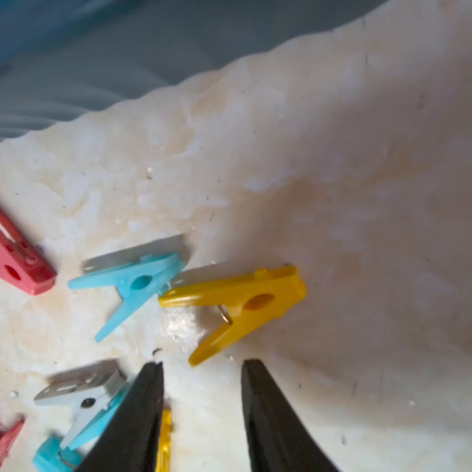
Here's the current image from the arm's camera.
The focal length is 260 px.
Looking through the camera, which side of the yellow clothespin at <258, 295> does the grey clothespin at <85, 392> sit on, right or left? left
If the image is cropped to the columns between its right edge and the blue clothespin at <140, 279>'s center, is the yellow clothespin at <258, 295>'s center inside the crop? yes
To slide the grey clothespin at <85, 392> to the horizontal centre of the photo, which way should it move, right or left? right
